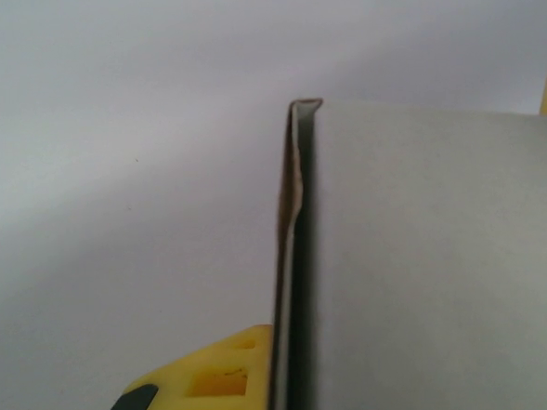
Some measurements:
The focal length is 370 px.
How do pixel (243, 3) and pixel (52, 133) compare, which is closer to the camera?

pixel (52, 133)

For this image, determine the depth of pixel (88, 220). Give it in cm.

14.7

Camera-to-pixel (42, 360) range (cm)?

11.1

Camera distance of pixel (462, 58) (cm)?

29.5

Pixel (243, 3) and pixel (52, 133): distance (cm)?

21.3

